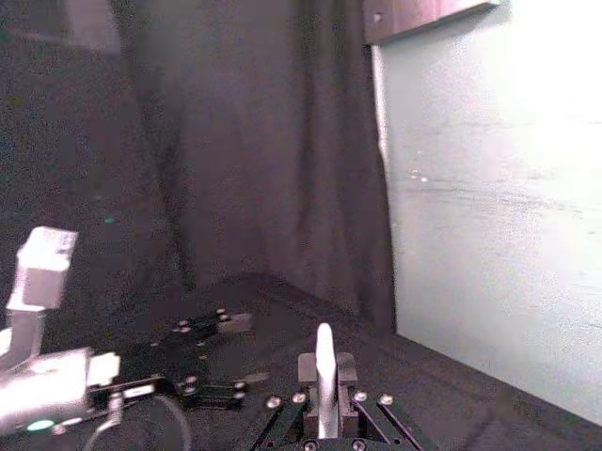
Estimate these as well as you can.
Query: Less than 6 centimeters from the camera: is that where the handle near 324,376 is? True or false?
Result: false
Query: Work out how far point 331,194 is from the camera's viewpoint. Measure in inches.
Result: 34.2 inches from the camera.
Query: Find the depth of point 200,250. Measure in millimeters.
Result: Somewhere near 823 millimeters.
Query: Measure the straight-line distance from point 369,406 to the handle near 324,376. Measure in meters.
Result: Looks like 0.022 meters.
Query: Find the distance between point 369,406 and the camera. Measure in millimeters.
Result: It's roughly 128 millimeters from the lens.
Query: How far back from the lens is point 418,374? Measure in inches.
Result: It's roughly 18.0 inches from the lens.
